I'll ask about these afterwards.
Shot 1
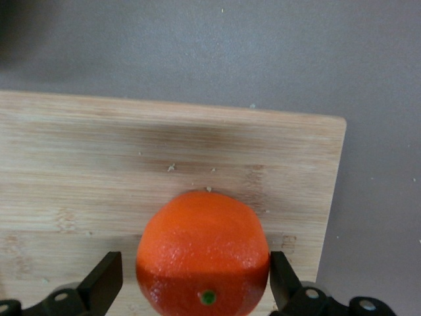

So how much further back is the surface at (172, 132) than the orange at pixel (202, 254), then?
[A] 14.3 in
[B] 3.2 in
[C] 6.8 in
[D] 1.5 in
[D]
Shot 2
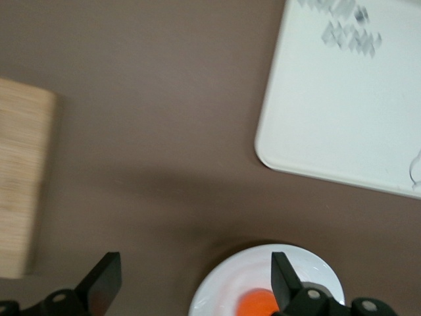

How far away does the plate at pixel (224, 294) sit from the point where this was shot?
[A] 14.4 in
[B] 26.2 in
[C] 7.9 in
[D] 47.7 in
[A]
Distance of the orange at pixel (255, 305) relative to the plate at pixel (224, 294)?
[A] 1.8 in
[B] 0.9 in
[A]
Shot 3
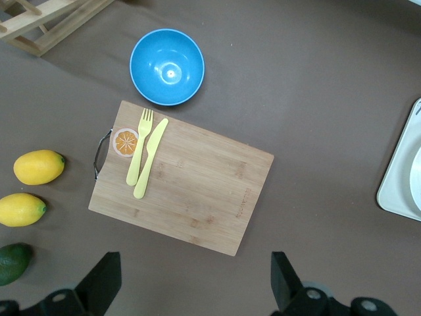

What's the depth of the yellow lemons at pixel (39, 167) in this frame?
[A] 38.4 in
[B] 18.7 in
[B]
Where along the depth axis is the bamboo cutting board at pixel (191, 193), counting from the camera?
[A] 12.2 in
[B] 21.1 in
[B]
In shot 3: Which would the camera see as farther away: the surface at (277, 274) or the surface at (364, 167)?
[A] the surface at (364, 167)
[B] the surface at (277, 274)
[A]
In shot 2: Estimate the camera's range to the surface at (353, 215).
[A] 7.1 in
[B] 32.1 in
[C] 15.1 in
[C]
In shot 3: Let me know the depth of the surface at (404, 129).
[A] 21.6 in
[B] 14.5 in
[A]
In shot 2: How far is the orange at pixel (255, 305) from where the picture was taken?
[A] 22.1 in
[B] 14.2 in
[B]
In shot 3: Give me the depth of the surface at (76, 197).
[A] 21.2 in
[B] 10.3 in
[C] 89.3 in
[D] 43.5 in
[A]
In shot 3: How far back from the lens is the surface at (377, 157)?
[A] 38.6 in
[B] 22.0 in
[B]
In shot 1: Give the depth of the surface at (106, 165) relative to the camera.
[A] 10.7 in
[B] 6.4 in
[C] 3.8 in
[B]
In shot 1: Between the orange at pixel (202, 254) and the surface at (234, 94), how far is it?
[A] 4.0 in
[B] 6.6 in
[A]
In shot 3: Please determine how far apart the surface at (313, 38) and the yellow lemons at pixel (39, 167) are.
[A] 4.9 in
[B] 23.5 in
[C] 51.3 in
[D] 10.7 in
[B]
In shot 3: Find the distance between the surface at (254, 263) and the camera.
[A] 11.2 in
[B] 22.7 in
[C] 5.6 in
[B]
